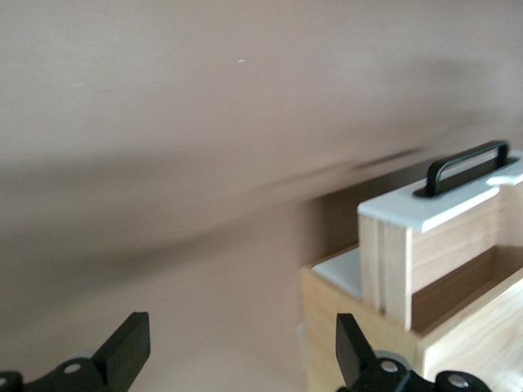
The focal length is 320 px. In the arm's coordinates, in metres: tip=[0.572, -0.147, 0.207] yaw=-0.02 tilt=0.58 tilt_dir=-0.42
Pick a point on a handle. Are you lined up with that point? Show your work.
Handle: pixel (433, 188)
Going straight down, the gripper lands at: (151, 209)
Error right in the image: about 0.267 m
Error up in the image: about 0.013 m
Image right, in the arm's axes = (cos(yaw), sin(yaw)) = (cos(-0.02), sin(-0.02)) = (1.000, -0.020)
Image up, in the arm's axes = (-sin(yaw), cos(yaw)) = (0.020, 1.000)
Move = error right * image right + error up * image up = 0.267 * (1.000, -0.020) + 0.013 * (0.020, 1.000) = (0.267, 0.008) m
Target = tip + move = (0.572, -0.147) + (0.267, 0.008) = (0.839, -0.139) m
Length of the move = sqrt(0.267^2 + 0.008^2) = 0.267 m
Lined up (within 0.02 m)? 0.267 >= 0.02, so no
